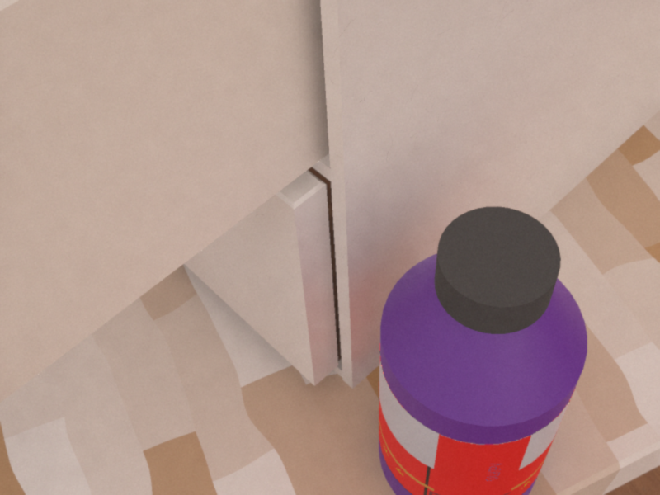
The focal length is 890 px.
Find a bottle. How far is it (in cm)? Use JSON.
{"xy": [478, 360], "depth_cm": 22.5}
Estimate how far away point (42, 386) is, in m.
0.339
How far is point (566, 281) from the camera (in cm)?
35.6
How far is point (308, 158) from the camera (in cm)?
23.2
